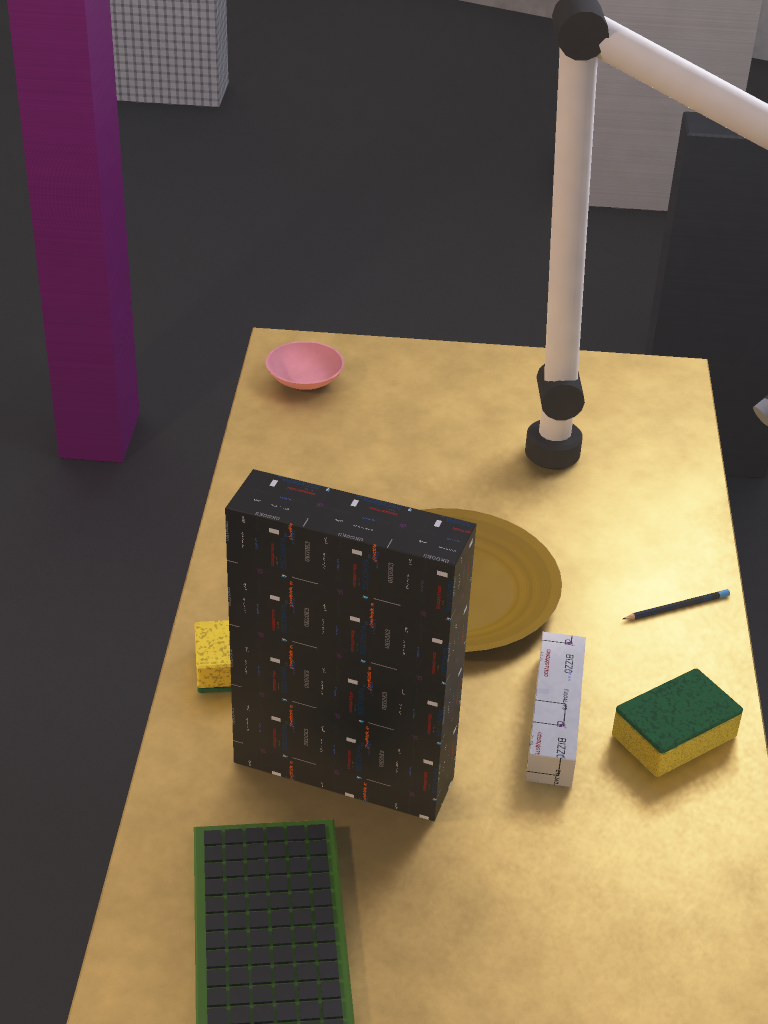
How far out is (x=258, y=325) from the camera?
360.5 centimetres

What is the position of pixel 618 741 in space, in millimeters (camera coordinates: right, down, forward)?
(234, 229, 1598)

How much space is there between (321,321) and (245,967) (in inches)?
95.17

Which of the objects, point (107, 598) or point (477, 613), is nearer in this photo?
point (477, 613)

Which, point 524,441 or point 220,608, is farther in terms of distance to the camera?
point 524,441

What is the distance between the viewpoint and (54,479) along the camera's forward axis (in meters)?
3.130

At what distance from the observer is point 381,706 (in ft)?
4.725

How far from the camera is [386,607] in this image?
136.7cm

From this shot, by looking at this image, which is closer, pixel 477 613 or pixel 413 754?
pixel 413 754

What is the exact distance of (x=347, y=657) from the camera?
4.654 ft

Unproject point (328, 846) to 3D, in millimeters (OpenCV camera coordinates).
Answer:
(-51, 306, 1462)

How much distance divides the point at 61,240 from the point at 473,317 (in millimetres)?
1113

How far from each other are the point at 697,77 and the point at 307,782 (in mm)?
805

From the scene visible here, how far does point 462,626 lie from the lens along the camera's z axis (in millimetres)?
1408

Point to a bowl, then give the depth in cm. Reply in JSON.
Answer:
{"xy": [304, 364], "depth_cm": 211.3}

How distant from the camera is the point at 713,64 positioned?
3857mm

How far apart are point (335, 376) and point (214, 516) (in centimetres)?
29.8

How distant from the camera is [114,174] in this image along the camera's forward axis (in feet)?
9.556
